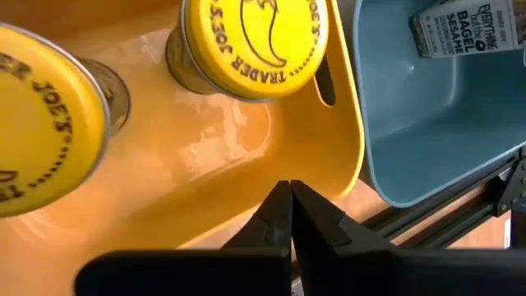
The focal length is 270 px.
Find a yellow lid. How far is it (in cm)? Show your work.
Position in the image: (53, 116)
Edges: (54, 45), (54, 200)
Size in the image = 200 − 45 = 155 px
Physical size ≈ 4.0 cm
Depth = focal length × physical size ÷ size in the image = 270 × 4.0 ÷ 155 = 7.0 cm
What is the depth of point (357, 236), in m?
0.063
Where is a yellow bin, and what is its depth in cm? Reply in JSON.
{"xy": [200, 154], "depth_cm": 19.7}
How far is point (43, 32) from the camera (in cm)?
14.0
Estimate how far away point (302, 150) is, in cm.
19.0
